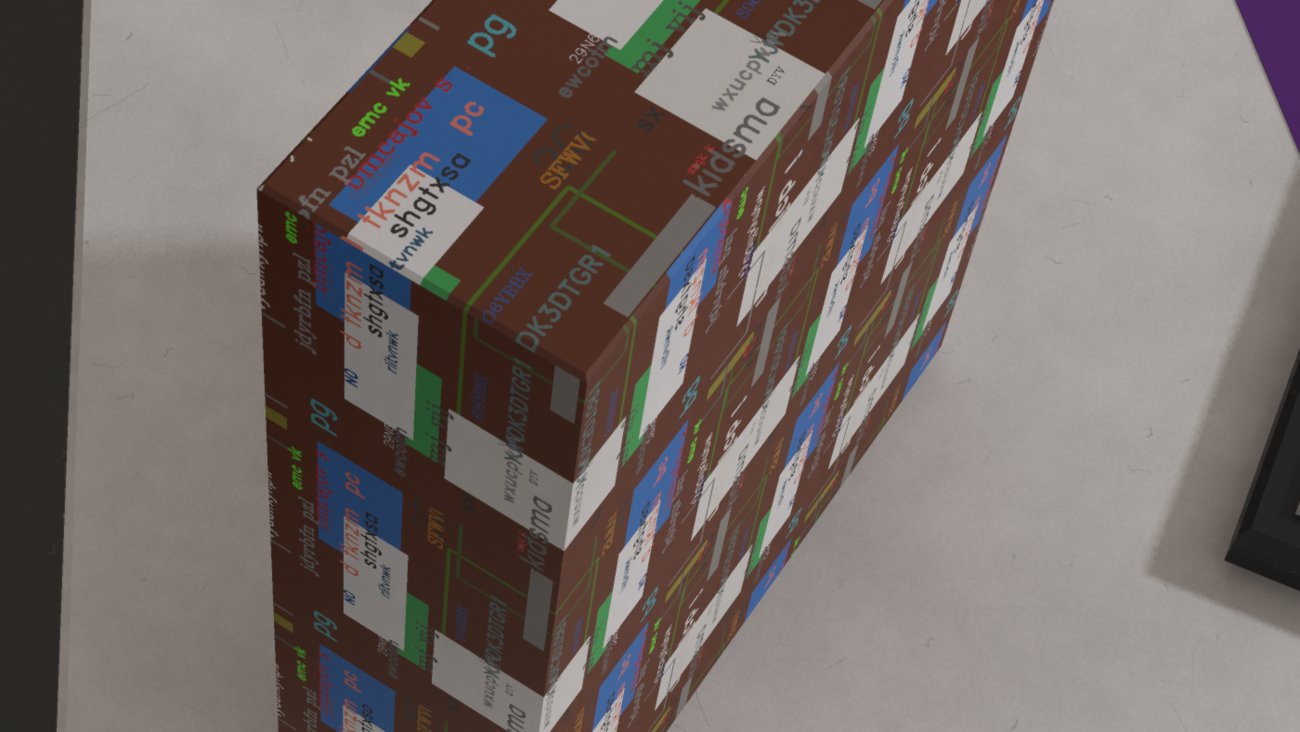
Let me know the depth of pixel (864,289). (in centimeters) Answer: In camera coordinates, pixel (864,289) has a depth of 50.1 centimeters.
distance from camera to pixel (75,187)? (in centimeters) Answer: The depth of pixel (75,187) is 142.8 centimeters.
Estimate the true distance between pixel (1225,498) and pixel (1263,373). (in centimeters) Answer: The 3D distance between pixel (1225,498) and pixel (1263,373) comes to 3.5 centimeters.
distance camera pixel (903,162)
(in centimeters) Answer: In camera coordinates, pixel (903,162) has a depth of 47.1 centimeters.
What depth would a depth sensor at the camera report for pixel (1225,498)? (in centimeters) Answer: Pixel (1225,498) is at a depth of 60.1 centimeters.
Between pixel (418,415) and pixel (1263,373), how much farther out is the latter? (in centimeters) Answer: The distance from the camera to pixel (1263,373) exceeds that to pixel (418,415) by 22.4 centimeters.
